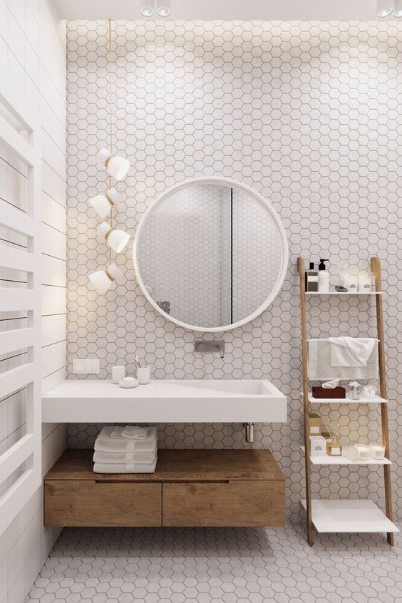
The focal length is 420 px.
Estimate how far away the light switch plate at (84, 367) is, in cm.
252.3
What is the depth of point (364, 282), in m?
2.488
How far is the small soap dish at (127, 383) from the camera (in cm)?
230.7
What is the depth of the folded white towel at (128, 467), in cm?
215.4
